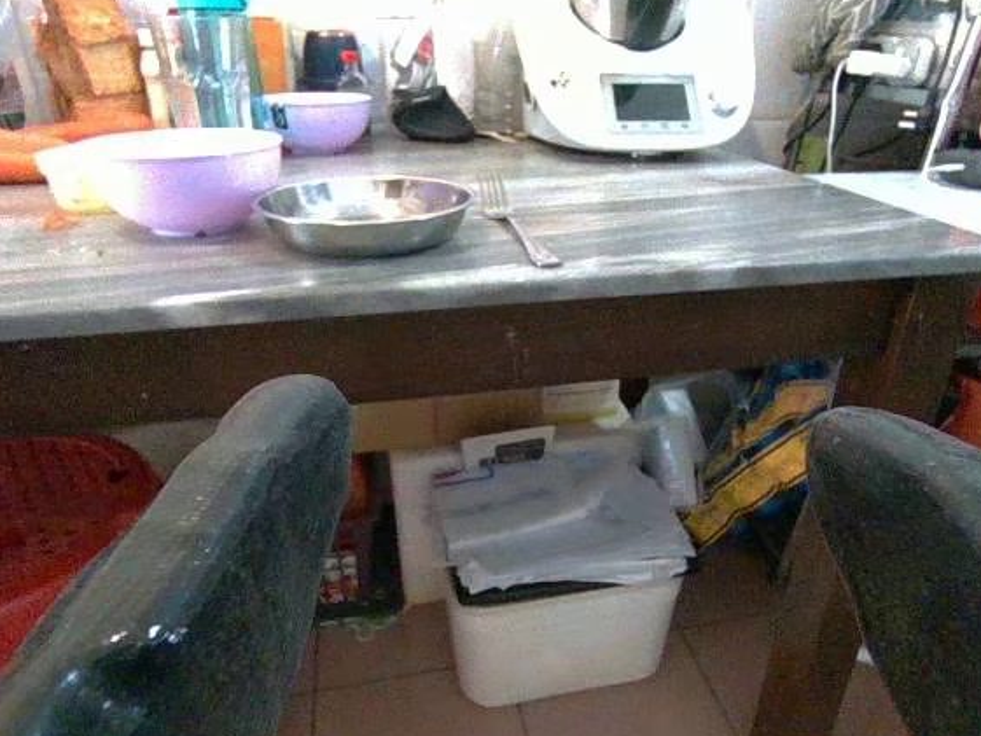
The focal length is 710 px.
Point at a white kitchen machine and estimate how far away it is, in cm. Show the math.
Position in the image: (632, 67)
Edge pixels: (520, 57), (754, 57)
Apparent size = 754 − 520 = 234 px
True size ≈ 27.7 cm
Depth = focal length × true size ÷ apparent size = 710 × 27.7 ÷ 234 = 84.0 cm
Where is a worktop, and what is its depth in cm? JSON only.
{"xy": [705, 221], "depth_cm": 56.1}
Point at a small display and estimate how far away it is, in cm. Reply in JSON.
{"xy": [653, 102], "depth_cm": 78.7}
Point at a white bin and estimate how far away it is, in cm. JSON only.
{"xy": [562, 644], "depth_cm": 89.7}
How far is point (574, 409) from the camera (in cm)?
102.6
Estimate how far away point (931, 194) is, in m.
0.694
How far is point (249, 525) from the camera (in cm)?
6.6
